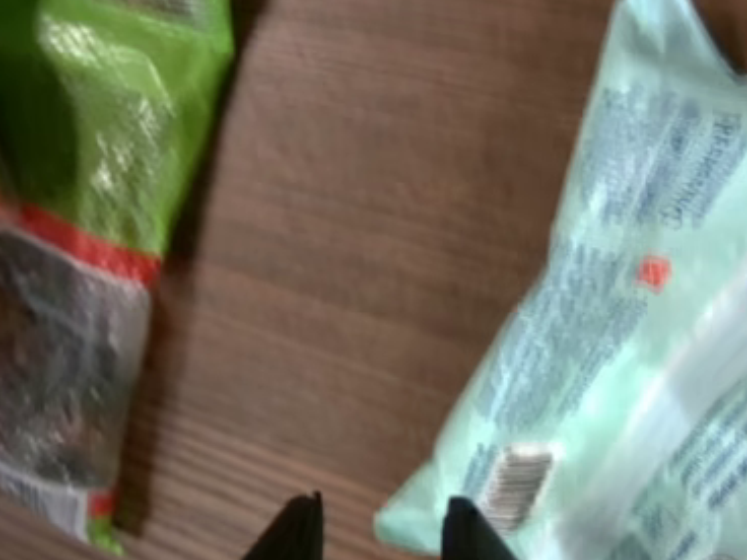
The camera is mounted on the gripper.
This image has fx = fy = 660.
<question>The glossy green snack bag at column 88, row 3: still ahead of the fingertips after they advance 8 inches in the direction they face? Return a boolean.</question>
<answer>False</answer>
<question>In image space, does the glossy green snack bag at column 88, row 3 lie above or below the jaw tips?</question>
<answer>Above.</answer>
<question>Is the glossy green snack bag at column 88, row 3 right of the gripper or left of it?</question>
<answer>Left.</answer>
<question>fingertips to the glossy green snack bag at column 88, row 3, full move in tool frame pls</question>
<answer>Left: 2.9 inches / up: 2.7 inches / forward: 4.2 inches.</answer>
